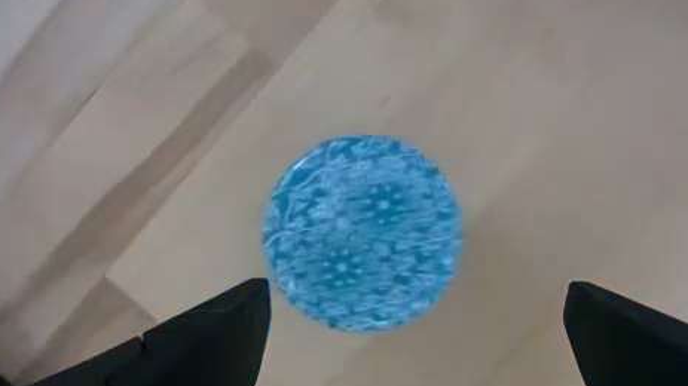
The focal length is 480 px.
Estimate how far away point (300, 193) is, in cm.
14.8
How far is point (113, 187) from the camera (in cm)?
18.4
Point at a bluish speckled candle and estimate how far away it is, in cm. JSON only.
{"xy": [363, 235], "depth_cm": 14.7}
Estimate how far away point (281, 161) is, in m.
0.185
